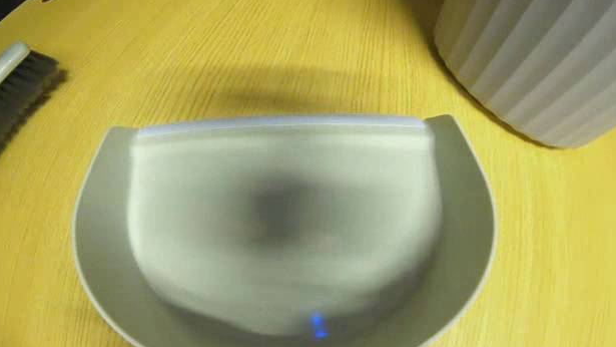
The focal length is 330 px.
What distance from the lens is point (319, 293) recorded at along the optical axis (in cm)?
13.7

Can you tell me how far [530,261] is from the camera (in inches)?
7.01

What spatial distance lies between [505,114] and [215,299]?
245 mm

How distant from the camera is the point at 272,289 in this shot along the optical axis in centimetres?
13.7

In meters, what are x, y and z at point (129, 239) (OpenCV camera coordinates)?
(-0.091, 0.035, 0.142)

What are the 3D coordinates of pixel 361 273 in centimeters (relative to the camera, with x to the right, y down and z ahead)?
(2.5, 5.2, 14.1)

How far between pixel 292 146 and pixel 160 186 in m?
0.073

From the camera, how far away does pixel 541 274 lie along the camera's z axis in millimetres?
174

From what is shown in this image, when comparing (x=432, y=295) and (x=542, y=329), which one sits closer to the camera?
(x=432, y=295)

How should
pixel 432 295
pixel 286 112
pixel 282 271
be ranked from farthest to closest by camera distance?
pixel 286 112 → pixel 282 271 → pixel 432 295

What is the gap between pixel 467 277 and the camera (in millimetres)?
110

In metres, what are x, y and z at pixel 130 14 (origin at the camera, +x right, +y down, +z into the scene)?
(-0.188, -0.212, 0.276)

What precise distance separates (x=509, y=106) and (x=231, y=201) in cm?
21.1

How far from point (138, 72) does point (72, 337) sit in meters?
0.229

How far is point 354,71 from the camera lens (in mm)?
241

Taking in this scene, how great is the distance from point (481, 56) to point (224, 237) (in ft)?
0.730

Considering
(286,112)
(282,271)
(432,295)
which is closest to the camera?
(432,295)

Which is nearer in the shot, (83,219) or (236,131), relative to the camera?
(83,219)

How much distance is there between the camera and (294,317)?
0.428ft

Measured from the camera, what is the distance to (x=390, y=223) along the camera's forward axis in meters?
0.151

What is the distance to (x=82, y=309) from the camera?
0.138 meters

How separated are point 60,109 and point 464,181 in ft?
0.977

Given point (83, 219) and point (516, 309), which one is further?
point (516, 309)
